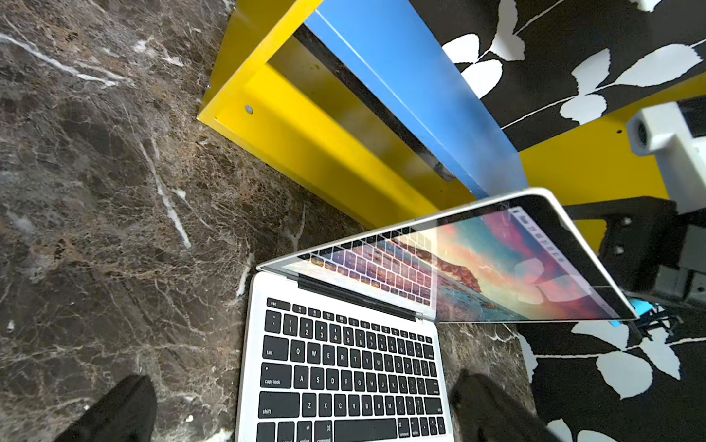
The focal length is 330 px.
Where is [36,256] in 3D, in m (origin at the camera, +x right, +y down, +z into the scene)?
(-0.178, 0.019, 0.161)

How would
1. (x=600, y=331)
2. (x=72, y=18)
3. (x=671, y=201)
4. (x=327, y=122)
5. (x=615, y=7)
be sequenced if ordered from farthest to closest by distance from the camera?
(x=600, y=331) > (x=615, y=7) > (x=327, y=122) > (x=671, y=201) > (x=72, y=18)

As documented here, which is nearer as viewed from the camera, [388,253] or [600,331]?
[388,253]

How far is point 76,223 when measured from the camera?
0.180m

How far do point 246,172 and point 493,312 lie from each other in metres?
0.266

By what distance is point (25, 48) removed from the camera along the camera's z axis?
18.0 centimetres

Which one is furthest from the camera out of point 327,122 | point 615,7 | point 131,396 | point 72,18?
point 615,7

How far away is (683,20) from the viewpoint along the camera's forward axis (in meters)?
0.545

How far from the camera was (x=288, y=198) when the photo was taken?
337 mm

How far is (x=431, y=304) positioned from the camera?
352mm

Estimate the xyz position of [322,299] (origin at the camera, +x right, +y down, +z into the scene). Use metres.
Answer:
(-0.032, 0.071, 0.325)

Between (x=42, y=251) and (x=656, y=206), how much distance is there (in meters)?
0.397

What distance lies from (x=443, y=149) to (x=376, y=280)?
0.418 ft

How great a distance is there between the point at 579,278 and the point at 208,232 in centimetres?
25.6

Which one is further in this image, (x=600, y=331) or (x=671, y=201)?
(x=600, y=331)

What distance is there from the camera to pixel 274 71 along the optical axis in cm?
36.4

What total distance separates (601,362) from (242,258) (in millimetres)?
791

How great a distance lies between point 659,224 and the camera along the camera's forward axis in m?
0.259

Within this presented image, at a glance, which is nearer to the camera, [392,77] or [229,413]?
[229,413]

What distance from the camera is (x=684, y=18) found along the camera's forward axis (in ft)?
1.775

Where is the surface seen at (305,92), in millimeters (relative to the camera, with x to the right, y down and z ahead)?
(-62, -153, 404)

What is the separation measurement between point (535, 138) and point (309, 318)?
660 mm

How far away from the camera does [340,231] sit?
1.279 ft
